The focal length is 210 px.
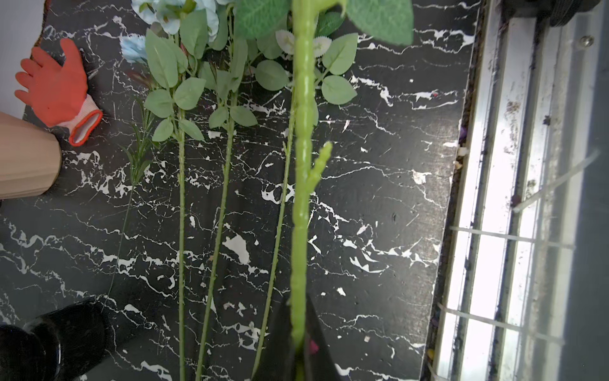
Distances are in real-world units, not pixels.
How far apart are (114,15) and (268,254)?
1.470ft

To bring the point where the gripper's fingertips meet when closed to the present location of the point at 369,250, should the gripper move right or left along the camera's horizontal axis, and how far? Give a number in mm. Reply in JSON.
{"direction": "right", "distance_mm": 76}

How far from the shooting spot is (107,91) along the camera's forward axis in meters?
0.34

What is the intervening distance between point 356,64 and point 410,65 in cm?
5.9

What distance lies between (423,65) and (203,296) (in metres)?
0.37

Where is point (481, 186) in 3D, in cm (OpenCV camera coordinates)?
(18.2, 0.0, 21.2)

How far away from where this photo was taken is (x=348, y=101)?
248 mm

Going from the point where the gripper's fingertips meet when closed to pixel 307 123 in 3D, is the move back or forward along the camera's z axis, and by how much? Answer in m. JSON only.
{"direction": "back", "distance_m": 0.034}

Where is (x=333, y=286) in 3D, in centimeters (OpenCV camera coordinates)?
(3.9, 10.4, 23.6)

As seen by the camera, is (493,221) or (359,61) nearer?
(493,221)

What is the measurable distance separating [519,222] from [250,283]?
11.20 inches

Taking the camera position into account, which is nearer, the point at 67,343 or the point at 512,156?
the point at 512,156

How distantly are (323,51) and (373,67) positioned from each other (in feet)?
0.20

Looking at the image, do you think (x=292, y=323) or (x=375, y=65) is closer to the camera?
(x=292, y=323)

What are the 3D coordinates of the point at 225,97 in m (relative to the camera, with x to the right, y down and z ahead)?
(-0.082, -0.094, 0.242)

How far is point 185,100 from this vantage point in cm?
24.5

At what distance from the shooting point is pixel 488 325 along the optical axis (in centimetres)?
20.0

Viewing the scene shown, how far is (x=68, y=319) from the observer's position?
0.922 feet

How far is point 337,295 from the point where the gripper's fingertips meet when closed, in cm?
15.8

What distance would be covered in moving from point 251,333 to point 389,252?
184mm

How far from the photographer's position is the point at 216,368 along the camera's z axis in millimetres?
260

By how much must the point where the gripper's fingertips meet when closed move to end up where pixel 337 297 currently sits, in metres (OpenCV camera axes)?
(0.042, 0.064, 0.139)

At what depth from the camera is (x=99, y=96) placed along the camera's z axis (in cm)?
34.6

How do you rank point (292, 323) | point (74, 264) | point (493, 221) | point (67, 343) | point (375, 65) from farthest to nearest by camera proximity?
point (74, 264), point (67, 343), point (375, 65), point (493, 221), point (292, 323)

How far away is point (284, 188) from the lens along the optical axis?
0.25 metres

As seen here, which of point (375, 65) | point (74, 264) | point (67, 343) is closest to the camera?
point (375, 65)

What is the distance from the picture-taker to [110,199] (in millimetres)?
321
